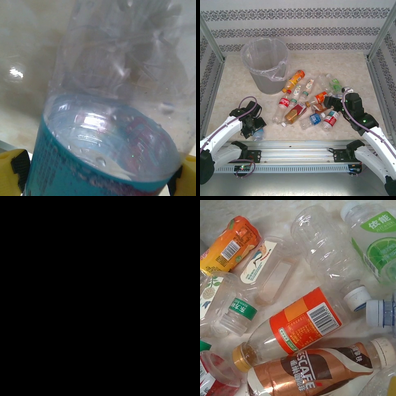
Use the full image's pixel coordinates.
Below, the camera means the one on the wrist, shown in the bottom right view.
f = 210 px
Operator: How far apart sideways are the gripper tips and the green lime bottle located at (384, 241), and in what direction? Roughly is fine.
Robot: 5 inches to the right
Operator: In order to align with the brown coffee bottle located at (315, 377), should the arm translate left or right?
Robot: right
Operator: Work out whether, in its camera frame, the gripper shifts up or down to point straight at the green lime bottle located at (384, 241).
Robot: up
Operator: how far is the orange-label bottle located at (302, 324) away from the gripper tips
Roughly is fine.
Robot: 6 inches
